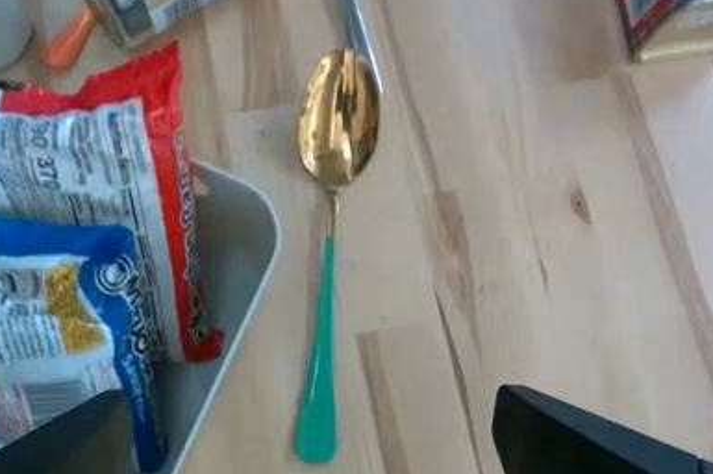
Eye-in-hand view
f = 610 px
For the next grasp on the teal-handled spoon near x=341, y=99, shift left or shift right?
right
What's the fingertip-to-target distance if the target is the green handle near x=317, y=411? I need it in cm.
around 18.4 cm
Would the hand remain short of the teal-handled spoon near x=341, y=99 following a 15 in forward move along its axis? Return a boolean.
false
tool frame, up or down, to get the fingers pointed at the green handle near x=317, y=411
down
